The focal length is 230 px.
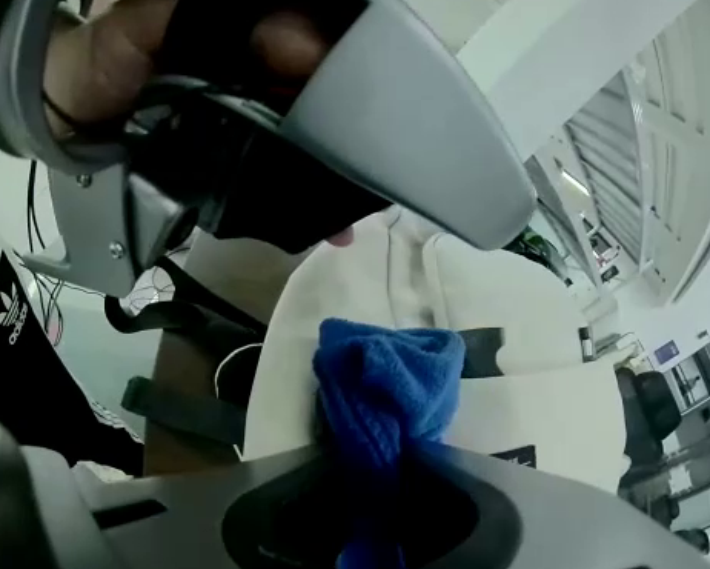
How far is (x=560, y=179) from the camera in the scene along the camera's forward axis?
57.8 cm

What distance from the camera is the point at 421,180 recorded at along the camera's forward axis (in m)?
0.054

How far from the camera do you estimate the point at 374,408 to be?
8.0 cm

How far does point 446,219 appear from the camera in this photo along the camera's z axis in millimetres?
60

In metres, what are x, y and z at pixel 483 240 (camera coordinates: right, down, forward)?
(0.039, -0.014, 0.065)

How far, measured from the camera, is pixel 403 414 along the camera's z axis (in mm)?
76

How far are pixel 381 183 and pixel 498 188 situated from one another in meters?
0.033

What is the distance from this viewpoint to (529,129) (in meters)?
0.399

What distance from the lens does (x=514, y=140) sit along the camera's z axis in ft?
1.382

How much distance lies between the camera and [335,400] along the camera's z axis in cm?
8.3

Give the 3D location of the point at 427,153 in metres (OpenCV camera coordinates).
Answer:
(0.016, -0.031, 0.050)

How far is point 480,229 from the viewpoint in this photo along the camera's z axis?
0.205 ft

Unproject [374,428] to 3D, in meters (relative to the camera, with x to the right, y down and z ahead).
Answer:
(0.006, 0.053, 0.074)
